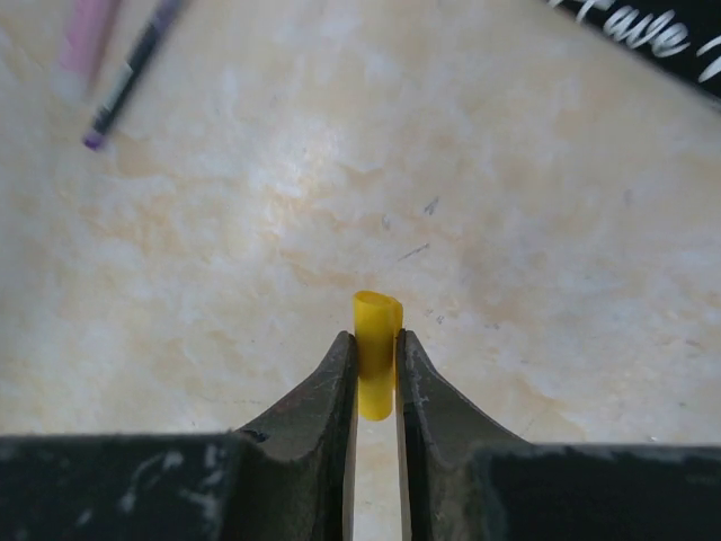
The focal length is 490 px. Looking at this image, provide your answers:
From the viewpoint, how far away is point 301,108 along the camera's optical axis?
26.5 centimetres

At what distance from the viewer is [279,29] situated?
265 mm

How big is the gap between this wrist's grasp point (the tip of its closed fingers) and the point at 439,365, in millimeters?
113

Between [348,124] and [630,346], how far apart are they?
177mm

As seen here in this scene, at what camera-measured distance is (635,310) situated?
0.216 m

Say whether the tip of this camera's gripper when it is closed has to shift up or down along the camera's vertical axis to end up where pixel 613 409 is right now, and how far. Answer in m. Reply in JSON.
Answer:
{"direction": "down", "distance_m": 0.045}

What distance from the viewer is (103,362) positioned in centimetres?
33.3

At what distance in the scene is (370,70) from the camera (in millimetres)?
250

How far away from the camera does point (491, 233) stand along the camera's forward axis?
23.6cm

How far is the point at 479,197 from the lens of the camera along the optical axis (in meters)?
0.237

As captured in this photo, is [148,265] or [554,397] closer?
[554,397]

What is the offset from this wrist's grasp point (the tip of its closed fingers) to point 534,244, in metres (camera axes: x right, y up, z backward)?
(0.078, 0.034, -0.081)

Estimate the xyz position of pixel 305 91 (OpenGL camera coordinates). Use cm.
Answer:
(-2.9, 9.6, -26.3)

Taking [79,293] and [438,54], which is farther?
[79,293]

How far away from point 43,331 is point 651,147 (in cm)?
38.9

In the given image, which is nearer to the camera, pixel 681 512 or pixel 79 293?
pixel 681 512

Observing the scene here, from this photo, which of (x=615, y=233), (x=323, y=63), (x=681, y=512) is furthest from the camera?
(x=323, y=63)

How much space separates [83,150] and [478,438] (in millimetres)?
330

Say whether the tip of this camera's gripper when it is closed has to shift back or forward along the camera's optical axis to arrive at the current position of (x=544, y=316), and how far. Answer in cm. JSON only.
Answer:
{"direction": "forward", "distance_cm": 8.2}

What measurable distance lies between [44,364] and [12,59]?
0.205 m

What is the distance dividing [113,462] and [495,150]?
226 millimetres

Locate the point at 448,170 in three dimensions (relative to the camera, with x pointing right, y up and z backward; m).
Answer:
(0.044, 0.050, -0.241)

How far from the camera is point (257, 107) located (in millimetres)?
275

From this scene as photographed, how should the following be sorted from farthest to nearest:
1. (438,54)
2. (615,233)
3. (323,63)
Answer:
1. (323,63)
2. (438,54)
3. (615,233)

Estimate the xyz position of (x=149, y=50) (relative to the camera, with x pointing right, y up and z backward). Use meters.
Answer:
(-0.122, 0.128, -0.291)

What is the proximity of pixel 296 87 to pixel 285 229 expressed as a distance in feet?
0.252

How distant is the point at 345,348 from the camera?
0.406 ft
